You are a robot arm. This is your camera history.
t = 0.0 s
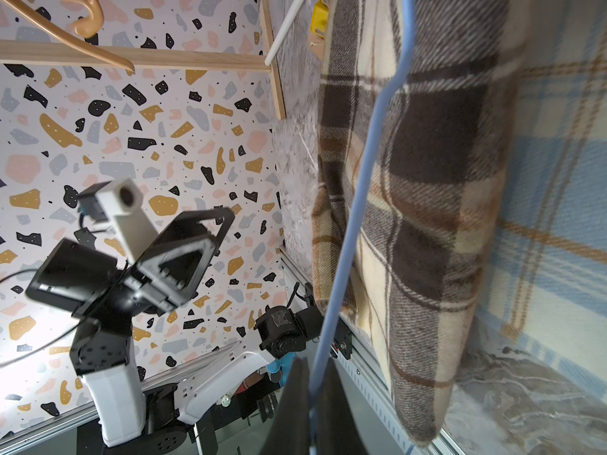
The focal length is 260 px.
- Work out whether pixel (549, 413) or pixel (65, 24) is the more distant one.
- Pixel (65, 24)
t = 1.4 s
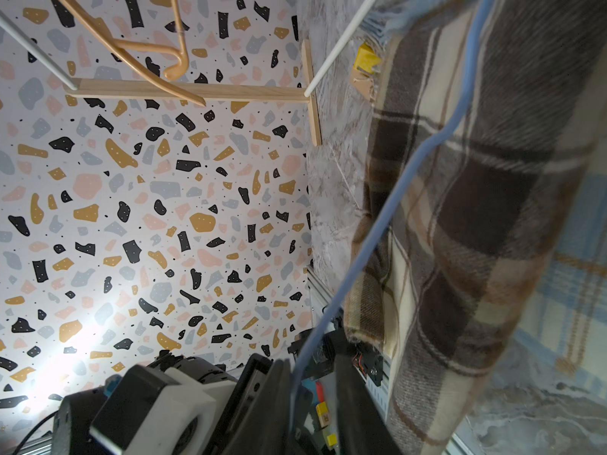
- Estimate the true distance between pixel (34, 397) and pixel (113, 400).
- 35 inches
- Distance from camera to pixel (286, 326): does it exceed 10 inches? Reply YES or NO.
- YES
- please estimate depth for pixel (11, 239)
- 24 inches
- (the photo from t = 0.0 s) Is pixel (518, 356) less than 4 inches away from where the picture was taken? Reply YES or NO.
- NO
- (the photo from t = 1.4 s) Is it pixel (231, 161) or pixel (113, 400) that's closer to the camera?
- Pixel (113, 400)
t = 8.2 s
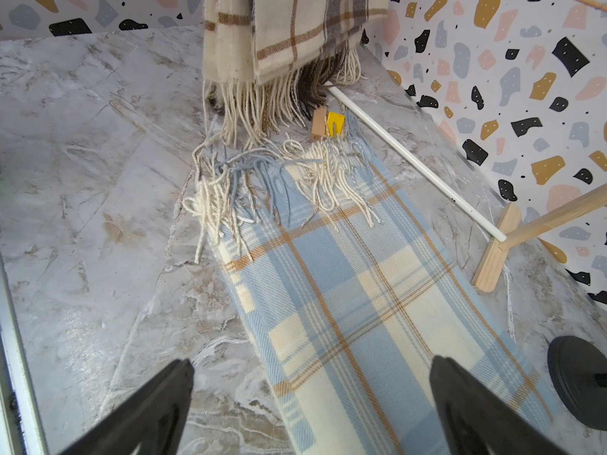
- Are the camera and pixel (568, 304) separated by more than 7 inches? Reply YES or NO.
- YES
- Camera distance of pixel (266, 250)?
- 13 inches
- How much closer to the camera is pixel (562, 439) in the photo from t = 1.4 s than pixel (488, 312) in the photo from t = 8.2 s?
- 6 inches
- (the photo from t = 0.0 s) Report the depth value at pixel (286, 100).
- 22 inches
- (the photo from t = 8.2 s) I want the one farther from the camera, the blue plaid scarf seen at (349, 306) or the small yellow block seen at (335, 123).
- The small yellow block
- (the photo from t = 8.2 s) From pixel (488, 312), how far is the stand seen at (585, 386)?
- 6 inches
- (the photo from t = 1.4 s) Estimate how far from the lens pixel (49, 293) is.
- 26 inches
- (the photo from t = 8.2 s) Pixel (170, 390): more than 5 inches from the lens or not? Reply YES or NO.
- NO
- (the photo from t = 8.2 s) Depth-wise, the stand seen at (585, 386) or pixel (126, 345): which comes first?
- Pixel (126, 345)
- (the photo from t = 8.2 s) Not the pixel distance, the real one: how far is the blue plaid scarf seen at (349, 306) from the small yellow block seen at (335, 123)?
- 12 inches
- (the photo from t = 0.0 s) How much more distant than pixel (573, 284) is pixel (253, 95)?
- 21 inches
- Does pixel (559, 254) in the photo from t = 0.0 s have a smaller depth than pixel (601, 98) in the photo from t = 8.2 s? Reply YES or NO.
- YES
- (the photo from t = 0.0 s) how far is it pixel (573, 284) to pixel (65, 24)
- 33 inches
